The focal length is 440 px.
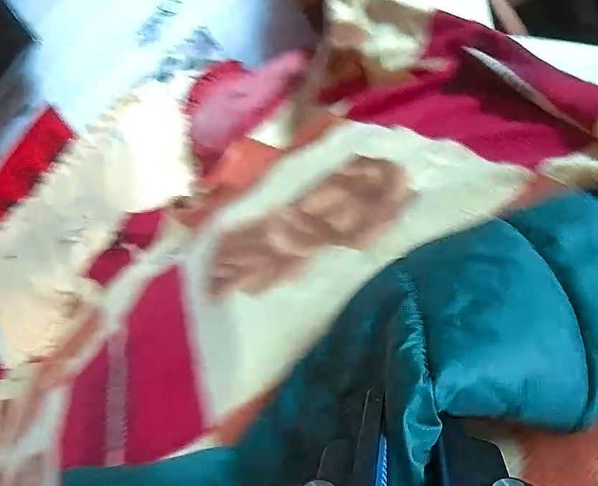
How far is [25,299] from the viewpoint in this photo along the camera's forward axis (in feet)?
3.111

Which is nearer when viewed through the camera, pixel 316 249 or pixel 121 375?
pixel 316 249

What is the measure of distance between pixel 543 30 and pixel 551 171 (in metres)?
0.755

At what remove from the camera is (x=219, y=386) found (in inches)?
11.24

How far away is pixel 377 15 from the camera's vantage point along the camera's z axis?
0.513 meters

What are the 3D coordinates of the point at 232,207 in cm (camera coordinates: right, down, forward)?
(-7.7, -4.0, 50.2)

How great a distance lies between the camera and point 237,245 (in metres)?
0.418

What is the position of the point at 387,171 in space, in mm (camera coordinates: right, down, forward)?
(70, -59, 352)

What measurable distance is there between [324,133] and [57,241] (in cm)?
79.0

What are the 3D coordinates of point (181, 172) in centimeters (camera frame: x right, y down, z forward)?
(-26.3, -15.7, 95.5)

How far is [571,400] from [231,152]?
69.9 cm

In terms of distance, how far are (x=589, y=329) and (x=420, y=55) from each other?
0.412 meters

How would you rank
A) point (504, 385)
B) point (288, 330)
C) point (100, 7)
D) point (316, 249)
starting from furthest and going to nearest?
point (100, 7) → point (316, 249) → point (288, 330) → point (504, 385)

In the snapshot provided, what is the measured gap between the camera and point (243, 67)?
1019 millimetres

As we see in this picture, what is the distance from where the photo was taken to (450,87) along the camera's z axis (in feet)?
1.297

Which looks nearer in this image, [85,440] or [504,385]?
[504,385]

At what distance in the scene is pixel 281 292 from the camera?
319mm

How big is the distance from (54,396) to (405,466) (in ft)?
2.037

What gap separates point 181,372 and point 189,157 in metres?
0.713

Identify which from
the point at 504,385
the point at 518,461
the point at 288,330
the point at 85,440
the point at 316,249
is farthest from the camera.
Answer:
the point at 85,440

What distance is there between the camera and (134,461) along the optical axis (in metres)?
0.285

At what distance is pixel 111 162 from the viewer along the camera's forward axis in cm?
98.9

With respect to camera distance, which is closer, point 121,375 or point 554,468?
point 554,468
